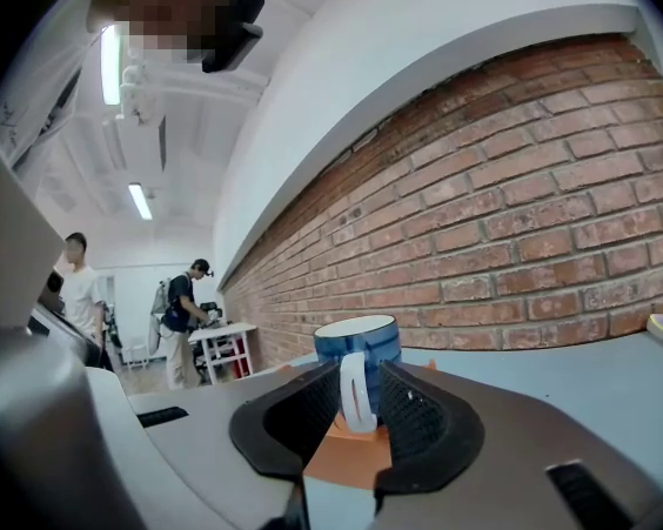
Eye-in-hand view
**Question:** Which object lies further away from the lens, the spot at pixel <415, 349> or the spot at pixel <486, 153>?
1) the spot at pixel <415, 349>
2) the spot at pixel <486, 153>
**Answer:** 1

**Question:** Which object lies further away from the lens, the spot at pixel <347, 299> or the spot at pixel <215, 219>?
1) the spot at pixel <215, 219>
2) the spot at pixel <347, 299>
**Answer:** 1

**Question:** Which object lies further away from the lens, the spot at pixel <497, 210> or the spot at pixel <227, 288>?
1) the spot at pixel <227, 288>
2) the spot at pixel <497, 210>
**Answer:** 1

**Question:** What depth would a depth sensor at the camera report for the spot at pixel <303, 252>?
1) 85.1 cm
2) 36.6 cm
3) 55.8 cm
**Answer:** 1

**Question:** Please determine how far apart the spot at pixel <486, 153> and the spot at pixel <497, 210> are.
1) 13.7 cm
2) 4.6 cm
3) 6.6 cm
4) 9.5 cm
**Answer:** 1

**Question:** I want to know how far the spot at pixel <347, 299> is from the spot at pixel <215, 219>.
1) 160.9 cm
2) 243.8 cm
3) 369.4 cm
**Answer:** 3

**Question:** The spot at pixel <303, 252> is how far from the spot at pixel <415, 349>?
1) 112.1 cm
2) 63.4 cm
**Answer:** 2

